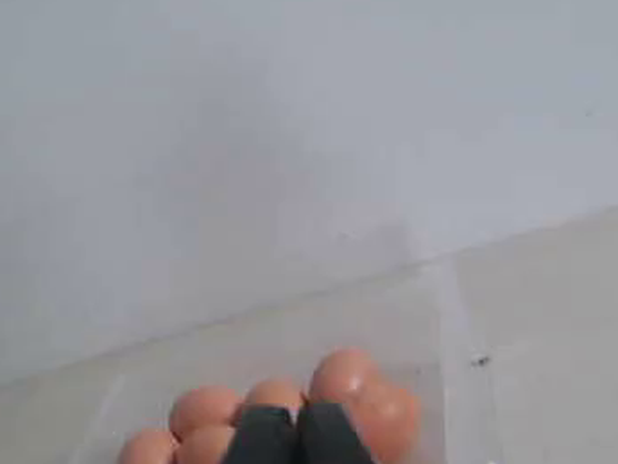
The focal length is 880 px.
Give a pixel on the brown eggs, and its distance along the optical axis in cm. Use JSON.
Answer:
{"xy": [366, 403], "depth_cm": 46.8}

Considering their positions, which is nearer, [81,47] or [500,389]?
[500,389]

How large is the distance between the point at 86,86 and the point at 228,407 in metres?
0.296

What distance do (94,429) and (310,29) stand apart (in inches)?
13.25

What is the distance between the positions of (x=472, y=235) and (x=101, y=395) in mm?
324

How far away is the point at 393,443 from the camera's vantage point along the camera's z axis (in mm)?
479

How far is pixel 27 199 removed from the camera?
735 millimetres

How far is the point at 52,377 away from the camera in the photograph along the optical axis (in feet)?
2.576

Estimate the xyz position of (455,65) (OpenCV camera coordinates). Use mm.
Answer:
(103, -118, 626)

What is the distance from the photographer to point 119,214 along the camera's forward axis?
72.9cm

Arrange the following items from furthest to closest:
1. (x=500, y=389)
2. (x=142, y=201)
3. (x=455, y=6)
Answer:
(x=142, y=201) → (x=455, y=6) → (x=500, y=389)

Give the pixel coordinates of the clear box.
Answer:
(473, 421)

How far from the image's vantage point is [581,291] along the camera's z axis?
590mm

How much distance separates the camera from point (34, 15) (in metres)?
0.660

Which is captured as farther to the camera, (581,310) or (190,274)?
(190,274)

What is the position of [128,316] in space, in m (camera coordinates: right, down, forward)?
(-0.160, 0.074, 0.777)

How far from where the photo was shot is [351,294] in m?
0.712

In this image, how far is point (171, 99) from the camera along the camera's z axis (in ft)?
2.210

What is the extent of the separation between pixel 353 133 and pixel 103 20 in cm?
20.5
